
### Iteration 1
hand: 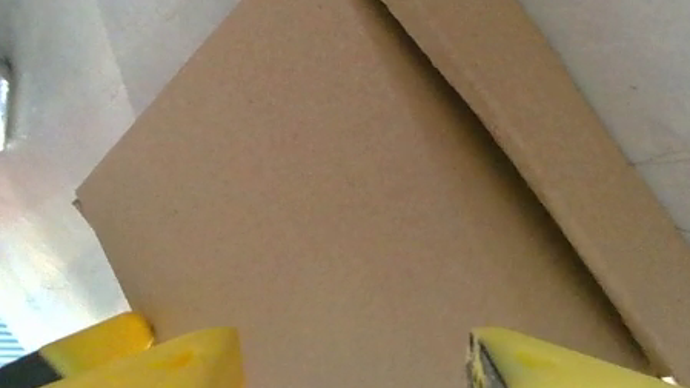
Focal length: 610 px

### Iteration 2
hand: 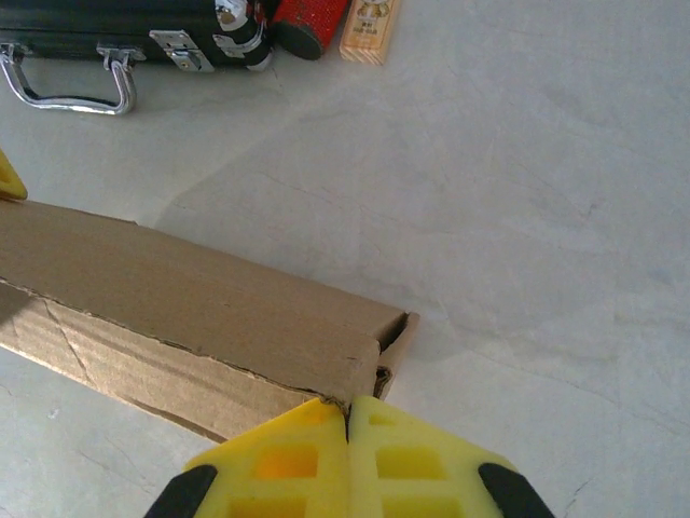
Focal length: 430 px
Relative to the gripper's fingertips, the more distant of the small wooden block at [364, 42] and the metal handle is the metal handle.
